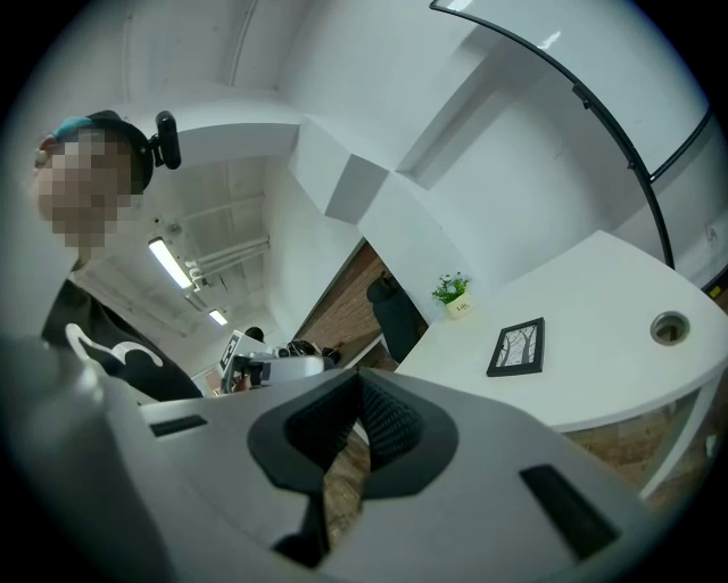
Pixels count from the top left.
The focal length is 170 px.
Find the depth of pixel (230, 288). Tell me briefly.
Approximately 138.8 inches.

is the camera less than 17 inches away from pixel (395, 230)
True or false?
false

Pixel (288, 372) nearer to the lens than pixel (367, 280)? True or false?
true

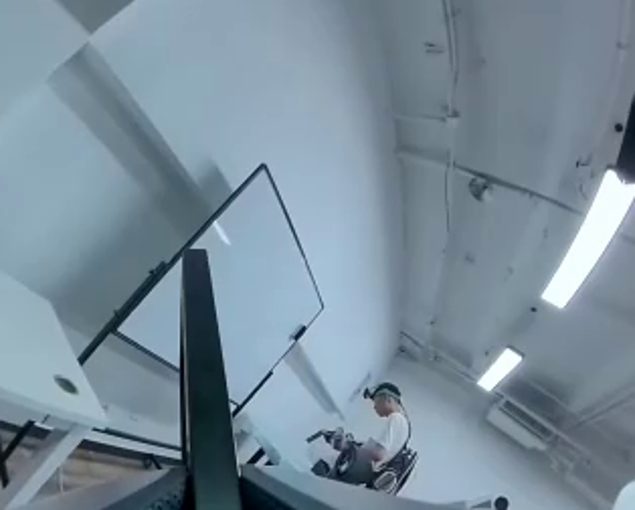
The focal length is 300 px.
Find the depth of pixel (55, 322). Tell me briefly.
Approximately 26.5 inches.

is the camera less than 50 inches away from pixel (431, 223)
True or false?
false

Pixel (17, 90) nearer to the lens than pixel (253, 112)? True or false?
true

